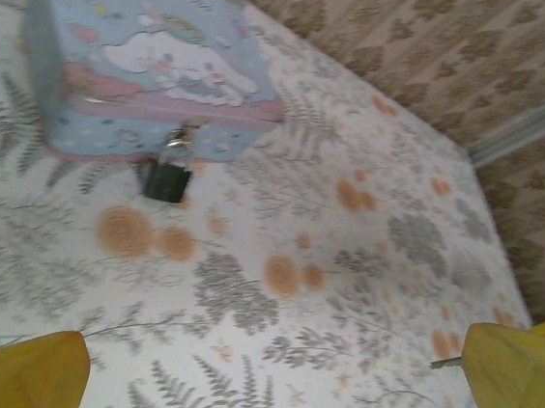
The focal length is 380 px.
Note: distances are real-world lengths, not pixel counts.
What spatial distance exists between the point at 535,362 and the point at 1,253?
254 mm

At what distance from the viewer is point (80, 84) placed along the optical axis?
0.211m

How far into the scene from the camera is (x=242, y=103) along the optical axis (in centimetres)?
29.8

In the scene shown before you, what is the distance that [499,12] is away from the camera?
594mm

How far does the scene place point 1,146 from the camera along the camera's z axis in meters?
0.241

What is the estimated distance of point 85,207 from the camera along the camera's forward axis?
0.259 m

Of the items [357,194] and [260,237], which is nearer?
[260,237]

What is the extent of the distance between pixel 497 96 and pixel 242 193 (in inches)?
25.99

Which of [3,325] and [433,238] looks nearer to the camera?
[3,325]

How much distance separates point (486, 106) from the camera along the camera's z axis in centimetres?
78.6

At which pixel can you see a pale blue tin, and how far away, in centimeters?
[149,64], 25.2 centimeters

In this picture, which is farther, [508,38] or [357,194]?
[508,38]

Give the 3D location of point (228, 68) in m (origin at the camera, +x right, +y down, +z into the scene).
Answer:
(-0.036, -0.109, 0.305)

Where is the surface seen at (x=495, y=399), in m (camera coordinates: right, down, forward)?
(0.049, 0.043, 0.082)

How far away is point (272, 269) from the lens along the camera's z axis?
34.6 centimetres

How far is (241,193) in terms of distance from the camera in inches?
14.20

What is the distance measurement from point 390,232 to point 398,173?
0.134 metres

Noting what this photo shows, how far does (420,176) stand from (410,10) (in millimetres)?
265
